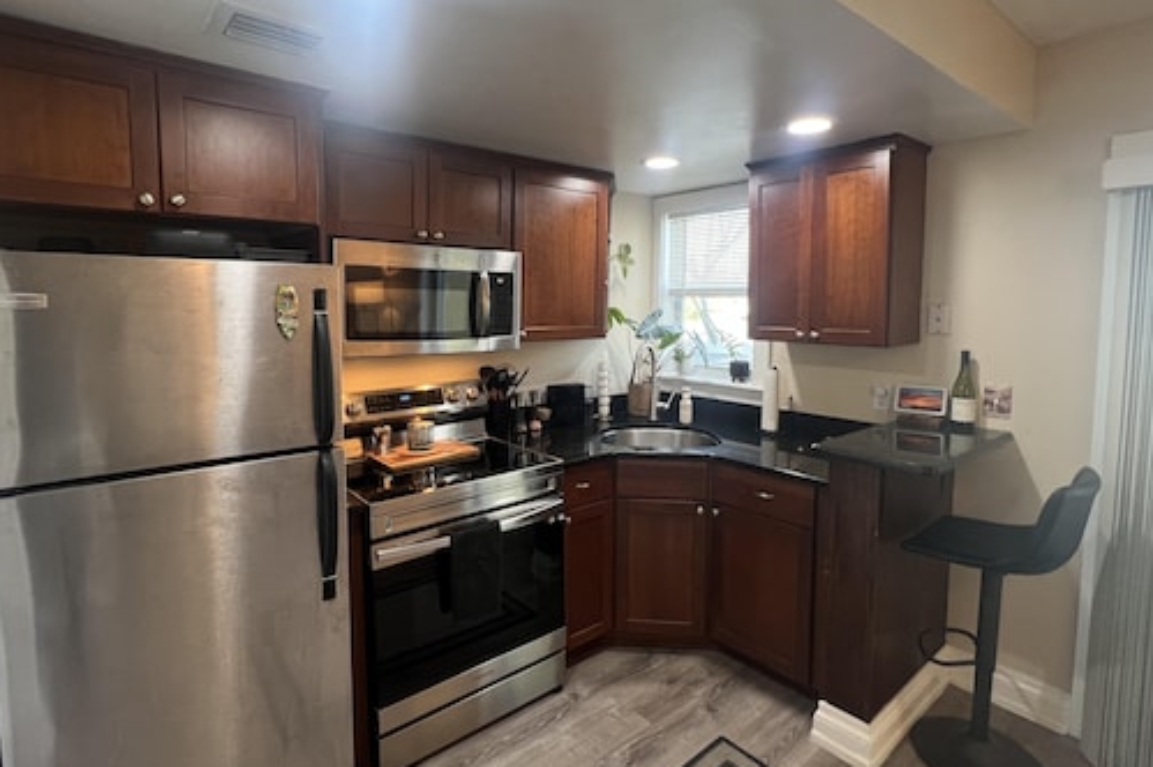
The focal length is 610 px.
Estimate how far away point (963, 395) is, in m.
2.465
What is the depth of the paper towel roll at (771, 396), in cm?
303.5
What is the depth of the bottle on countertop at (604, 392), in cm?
339.1
